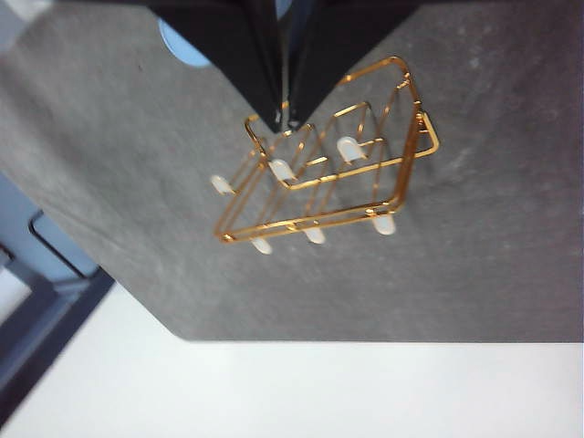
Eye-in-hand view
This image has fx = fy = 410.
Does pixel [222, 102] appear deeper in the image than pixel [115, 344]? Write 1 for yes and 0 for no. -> 0
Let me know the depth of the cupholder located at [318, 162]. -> 59.5 centimeters, roughly.
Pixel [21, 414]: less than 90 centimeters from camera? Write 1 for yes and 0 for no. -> 0
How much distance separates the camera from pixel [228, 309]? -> 98.5 centimeters.
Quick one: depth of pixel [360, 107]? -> 51.2 centimeters or so.
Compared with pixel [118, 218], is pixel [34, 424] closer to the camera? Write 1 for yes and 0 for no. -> 0
